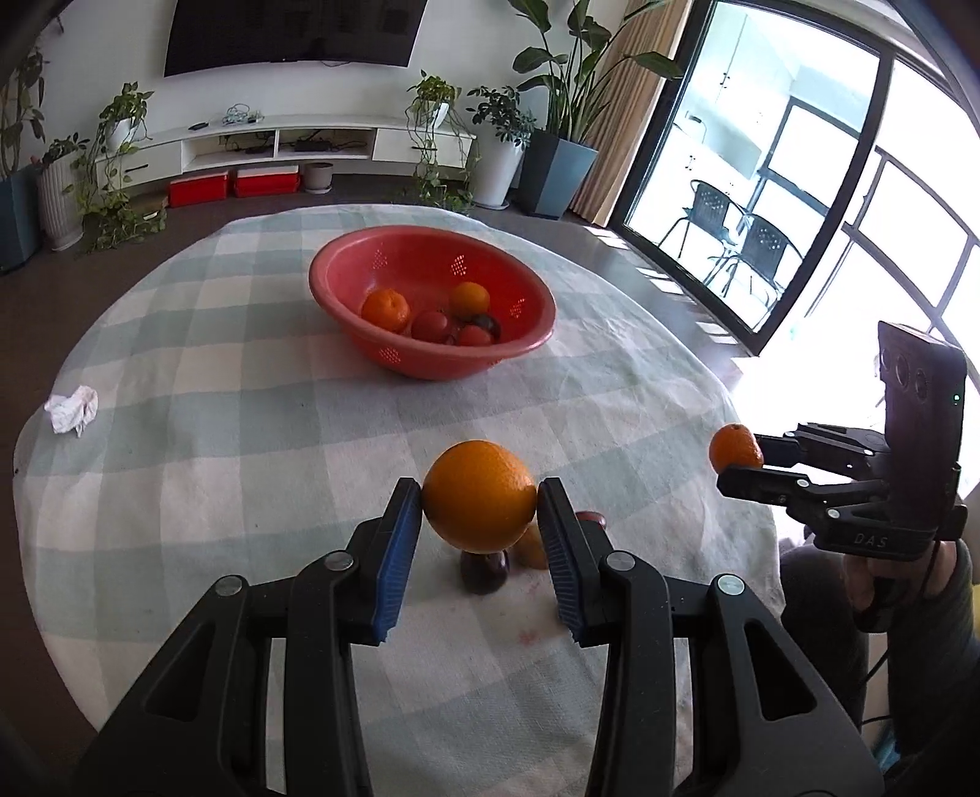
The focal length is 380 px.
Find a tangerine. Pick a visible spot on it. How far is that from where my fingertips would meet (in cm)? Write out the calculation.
Where the fingertips would meet: pixel (476, 491), depth ≈ 13.1 cm
Tangerine: pixel (478, 491), depth ≈ 11.2 cm
Ahead = object depth - fingertip depth = 11.2 - 13.1 = -1.9 cm
Right of the fingertips ≈ 0.1 cm
Down from the fingertips ≈ -0.5 cm
Total distance = √(ahead² + right² + down²) = √((-1.9)² + 0.1² + (-0.5)²) = 2.0 cm
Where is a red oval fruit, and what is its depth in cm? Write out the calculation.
Pixel: (430, 327)
Edges: (411, 326), (449, 326)
Apparent size = 449 - 411 = 38 px
Actual size ≈ 3.0 cm
Depth = focal length · actual size / apparent size = 380 · 3.0 / 38 = 30.0 cm
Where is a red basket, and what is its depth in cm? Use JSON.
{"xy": [416, 261], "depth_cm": 35.5}
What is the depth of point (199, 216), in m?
1.319
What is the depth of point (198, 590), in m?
0.133
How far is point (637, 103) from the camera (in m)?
1.782
